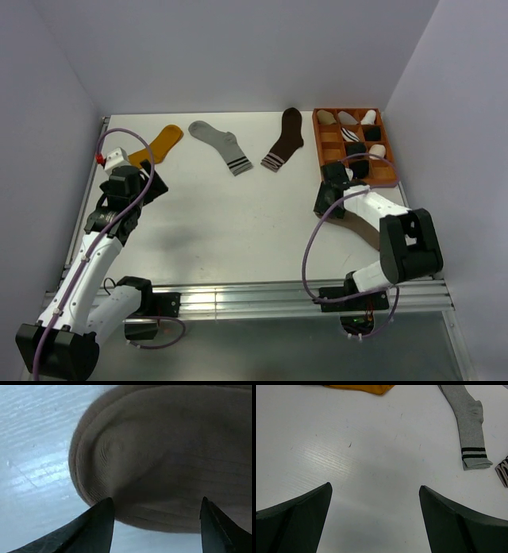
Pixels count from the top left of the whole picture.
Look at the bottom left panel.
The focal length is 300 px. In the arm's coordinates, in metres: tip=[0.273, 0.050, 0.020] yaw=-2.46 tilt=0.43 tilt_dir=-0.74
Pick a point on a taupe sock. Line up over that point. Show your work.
Taupe sock: pixel (246, 464)
Going straight down, the gripper lands at: (157, 502)
Gap right in the image: about 0.042 m
Gap up in the image: about 0.021 m
Image right, in the arm's axes = (cos(yaw), sin(yaw)) = (cos(-2.46), sin(-2.46)) = (-0.777, -0.630)
Image up, in the arm's axes = (-sin(yaw), cos(yaw)) = (0.630, -0.777)
Move = gap right * image right + gap up * image up = 0.042 * (-0.777, -0.630) + 0.021 * (0.630, -0.777) = (-0.019, -0.043) m
New position = tip + move = (0.273, 0.050) + (-0.019, -0.043) = (0.254, 0.007) m
Length of the move = sqrt((-0.019)^2 + (-0.043)^2) = 0.047 m
Lined up to begin with (within 0.02 m)? 0.047 >= 0.02, so no
